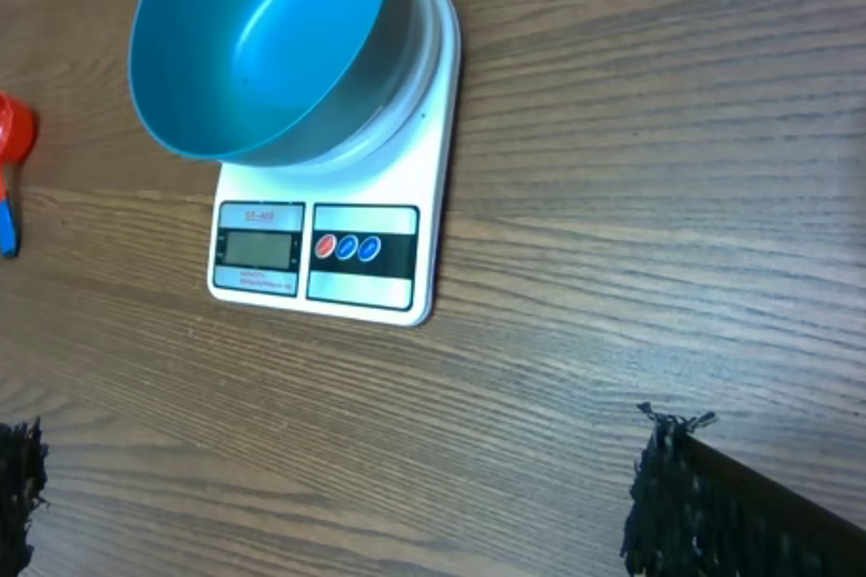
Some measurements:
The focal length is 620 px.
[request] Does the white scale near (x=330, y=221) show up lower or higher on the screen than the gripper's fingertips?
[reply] Higher
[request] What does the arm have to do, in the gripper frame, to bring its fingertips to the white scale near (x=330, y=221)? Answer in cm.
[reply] 0.9 centimeters to the left, then 6.9 centimeters down, then 24.9 centimeters forward
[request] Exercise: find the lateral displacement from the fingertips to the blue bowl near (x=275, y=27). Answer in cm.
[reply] 4.4 centimeters to the left
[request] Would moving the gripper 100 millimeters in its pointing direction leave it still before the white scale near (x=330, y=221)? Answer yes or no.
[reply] Yes
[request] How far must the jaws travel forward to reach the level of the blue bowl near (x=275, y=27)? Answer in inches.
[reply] About 12.8 inches
